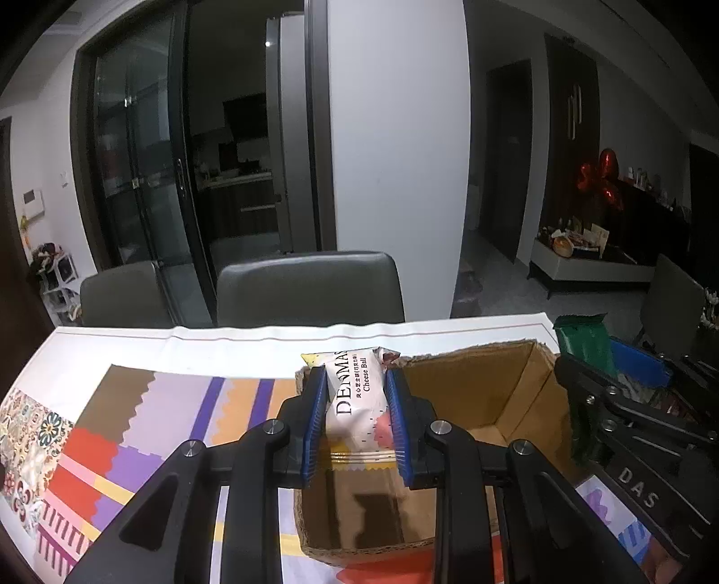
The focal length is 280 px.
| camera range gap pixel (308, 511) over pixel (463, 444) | 7 centimeters. |
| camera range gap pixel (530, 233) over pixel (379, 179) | 104 centimeters. |
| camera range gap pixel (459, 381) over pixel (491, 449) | 18 centimeters. |
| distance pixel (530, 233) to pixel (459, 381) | 251 centimeters. |
